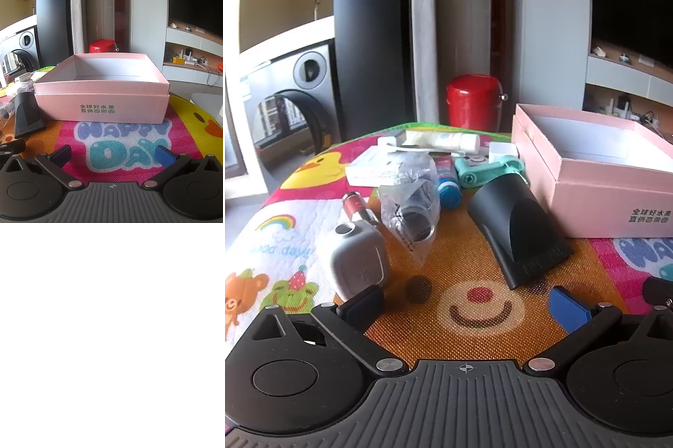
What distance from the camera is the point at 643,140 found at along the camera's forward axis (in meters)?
0.286

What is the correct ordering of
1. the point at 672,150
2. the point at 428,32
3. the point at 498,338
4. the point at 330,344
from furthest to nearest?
the point at 428,32 > the point at 672,150 > the point at 498,338 > the point at 330,344

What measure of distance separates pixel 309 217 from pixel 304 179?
0.103 metres

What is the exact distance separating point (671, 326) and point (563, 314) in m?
0.063

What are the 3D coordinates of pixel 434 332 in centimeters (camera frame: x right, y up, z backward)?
(-0.9, -6.2, -13.9)

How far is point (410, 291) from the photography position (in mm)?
165

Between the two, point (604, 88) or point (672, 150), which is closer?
point (672, 150)

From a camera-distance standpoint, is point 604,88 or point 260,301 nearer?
point 260,301

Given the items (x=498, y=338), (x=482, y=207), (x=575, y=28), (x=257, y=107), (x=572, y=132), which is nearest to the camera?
(x=498, y=338)

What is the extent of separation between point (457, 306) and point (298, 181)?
0.281 meters

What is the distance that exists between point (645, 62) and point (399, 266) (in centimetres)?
231.3

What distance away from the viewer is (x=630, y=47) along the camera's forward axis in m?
1.192

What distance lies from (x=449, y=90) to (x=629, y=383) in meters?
1.207

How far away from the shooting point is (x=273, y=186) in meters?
1.254

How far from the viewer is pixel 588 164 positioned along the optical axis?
0.532 ft

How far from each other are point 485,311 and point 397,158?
0.192 meters

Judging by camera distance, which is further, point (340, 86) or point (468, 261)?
point (340, 86)

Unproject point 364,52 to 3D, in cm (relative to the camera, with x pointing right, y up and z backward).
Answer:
(-38.8, 76.0, -91.3)

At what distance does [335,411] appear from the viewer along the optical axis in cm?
4.0

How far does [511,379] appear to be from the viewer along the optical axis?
0.174 feet

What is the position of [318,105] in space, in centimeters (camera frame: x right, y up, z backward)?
(-62.8, 56.1, -102.2)

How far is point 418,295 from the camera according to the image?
0.161 m

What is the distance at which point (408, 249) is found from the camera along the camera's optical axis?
0.178m
